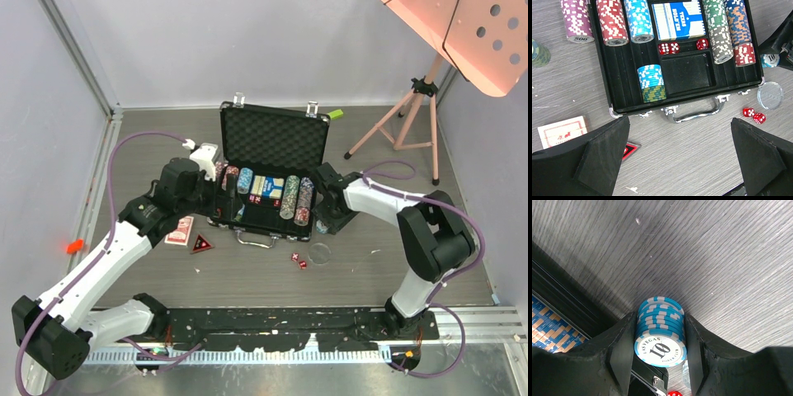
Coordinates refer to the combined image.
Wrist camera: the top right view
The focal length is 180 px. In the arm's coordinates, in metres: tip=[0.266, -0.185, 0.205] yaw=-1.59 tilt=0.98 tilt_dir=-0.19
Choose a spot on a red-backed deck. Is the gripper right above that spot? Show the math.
Red-backed deck: pixel (562, 131)
Going straight down, the gripper lands at: (656, 116)
Gap right in the picture ≈ -0.150 m
Gap up in the picture ≈ -0.023 m
Picture right, in the arm's axes = (cos(yaw), sin(yaw)) = (cos(-1.59), sin(-1.59)) = (-0.019, -1.000)
Picture up, in the arm's axes = (-sin(yaw), cos(yaw)) = (1.000, -0.019)
Move = gap right · picture right + gap up · picture up = -0.150 · (-0.019, -1.000) + (-0.023) · (1.000, -0.019) = (-0.020, 0.150) m
Target = tip + move = (0.266, -0.185) + (-0.020, 0.150) = (0.246, -0.035) m
Distance to move = √((-0.020)² + 0.150²) = 0.151 m
Lined up (within 0.02 m)? 0.151 ≥ 0.02, so no
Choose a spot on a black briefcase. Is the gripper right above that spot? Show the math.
Black briefcase: pixel (688, 74)
Going straight down, the gripper lands at: (656, 116)
Gap right in the picture ≈ 0.060 m
Gap up in the picture ≈ 0.080 m
Picture right, in the arm's axes = (cos(yaw), sin(yaw)) = (cos(-1.59), sin(-1.59)) = (-0.019, -1.000)
Picture up, in the arm's axes = (-sin(yaw), cos(yaw)) = (1.000, -0.019)
Move = gap right · picture right + gap up · picture up = 0.060 · (-0.019, -1.000) + 0.080 · (1.000, -0.019) = (0.079, -0.062) m
Target = tip + move = (0.266, -0.185) + (0.079, -0.062) = (0.345, -0.247) m
Distance to move = √(0.079² + (-0.062)²) = 0.100 m
Lined up (within 0.02 m)? 0.100 ≥ 0.02, so no
